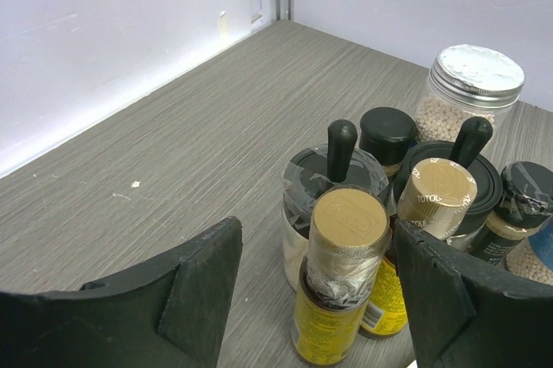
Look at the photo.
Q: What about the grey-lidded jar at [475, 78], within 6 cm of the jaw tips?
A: nope
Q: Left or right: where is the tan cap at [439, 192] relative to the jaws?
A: right
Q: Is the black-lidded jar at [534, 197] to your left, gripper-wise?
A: nope
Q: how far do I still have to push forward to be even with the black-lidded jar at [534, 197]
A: 0.041 m
